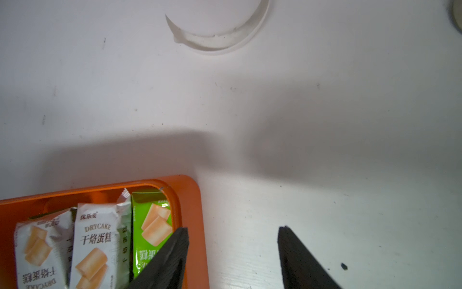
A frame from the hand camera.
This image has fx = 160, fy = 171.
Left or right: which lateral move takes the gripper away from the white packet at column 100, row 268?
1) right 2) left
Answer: 1
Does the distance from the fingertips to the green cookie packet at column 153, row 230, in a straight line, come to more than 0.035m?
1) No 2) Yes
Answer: 2
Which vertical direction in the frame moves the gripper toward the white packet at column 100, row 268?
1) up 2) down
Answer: 2
